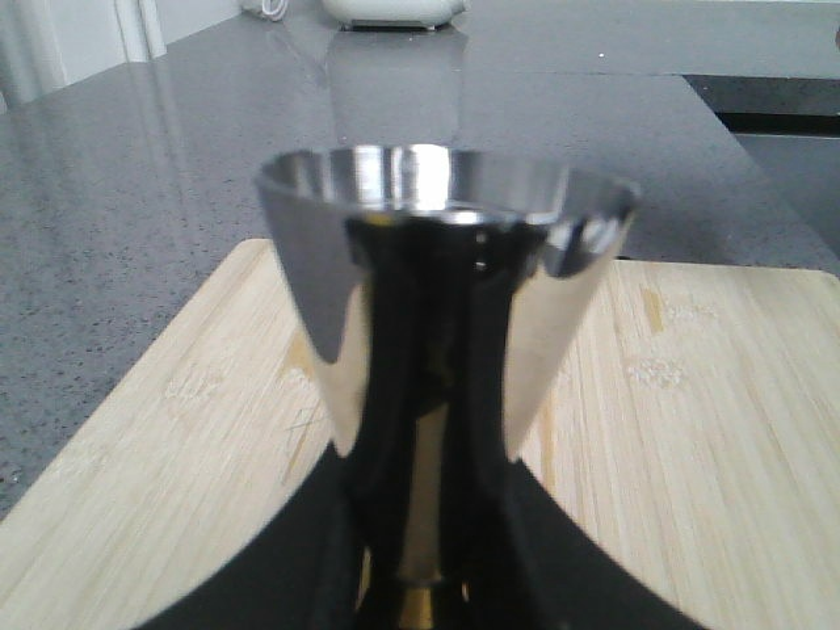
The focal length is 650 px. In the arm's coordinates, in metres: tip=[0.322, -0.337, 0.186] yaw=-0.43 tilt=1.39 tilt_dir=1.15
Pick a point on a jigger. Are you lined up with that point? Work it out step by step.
Jigger: at (433, 289)
Where the gripper would land if it went straight down: (418, 472)
Error right in the picture ≈ 0.004 m
Error up in the picture ≈ -0.031 m, after correcting for the viewing angle (in raw pixels, the point is above the landing spot)
Picture right, in the arm's axes = (cos(yaw), sin(yaw)) = (cos(-0.43), sin(-0.43)) = (0.909, -0.417)
Picture up, in the arm's axes = (-sin(yaw), cos(yaw)) = (0.417, 0.909)
Move = error right * picture right + error up * picture up = 0.004 * (0.909, -0.417) + (-0.031) * (0.417, 0.909) = (-0.009, -0.030) m
Goal = tip + move = (0.322, -0.337) + (-0.009, -0.030) = (0.313, -0.367) m
Distance to move = sqrt((-0.009)^2 + (-0.030)^2) = 0.031 m
Lined up (within 0.02 m)? 0.031 >= 0.02, so no
